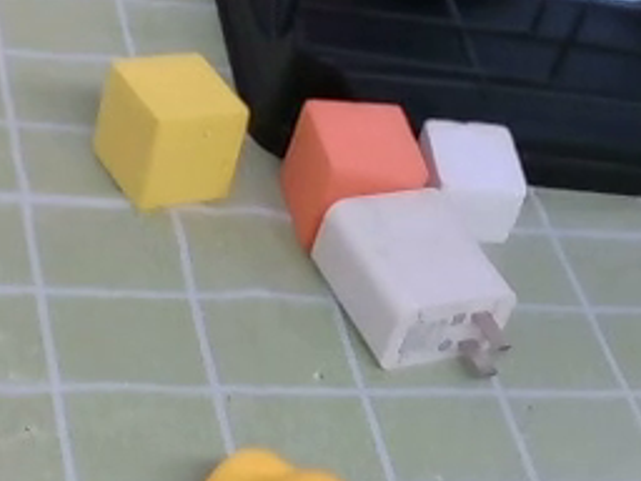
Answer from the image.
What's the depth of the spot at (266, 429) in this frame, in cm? 44.2 centimetres.
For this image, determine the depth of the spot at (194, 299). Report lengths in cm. 47.6 centimetres.
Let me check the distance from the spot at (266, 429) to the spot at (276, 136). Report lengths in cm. 13.5 centimetres.
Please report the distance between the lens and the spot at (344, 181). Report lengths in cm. 49.1 centimetres.
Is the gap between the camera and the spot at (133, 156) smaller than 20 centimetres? No.
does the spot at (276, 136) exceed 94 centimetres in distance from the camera No.
